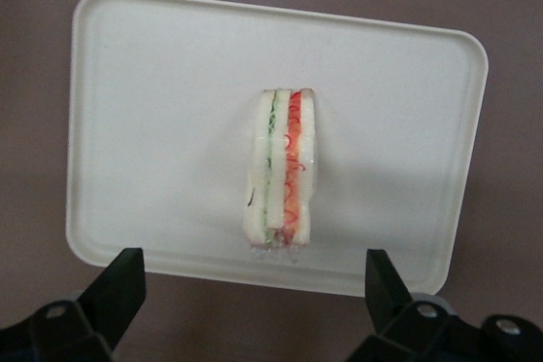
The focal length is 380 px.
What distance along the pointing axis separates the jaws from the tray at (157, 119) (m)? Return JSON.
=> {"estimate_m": 0.196}
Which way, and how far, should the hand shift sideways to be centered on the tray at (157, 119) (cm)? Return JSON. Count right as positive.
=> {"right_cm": -10.6}
